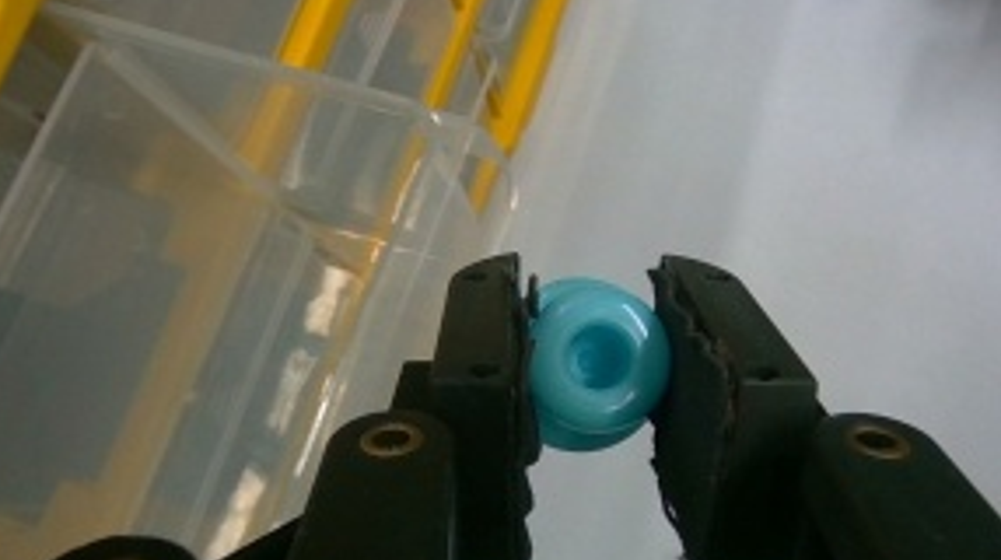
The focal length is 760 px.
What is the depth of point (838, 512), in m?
0.066
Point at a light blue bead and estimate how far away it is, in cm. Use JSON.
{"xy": [603, 358], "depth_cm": 9.8}
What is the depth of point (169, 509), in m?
0.209
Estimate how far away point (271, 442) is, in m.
0.261
